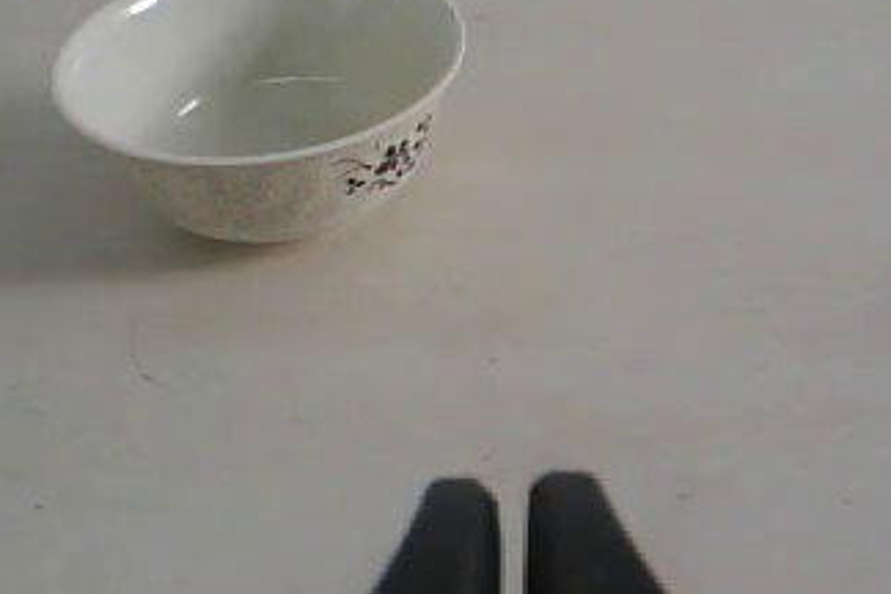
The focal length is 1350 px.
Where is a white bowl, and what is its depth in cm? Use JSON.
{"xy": [265, 94], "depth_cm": 47.3}
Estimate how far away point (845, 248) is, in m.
0.42
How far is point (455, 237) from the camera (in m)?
0.43
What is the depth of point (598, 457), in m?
0.35
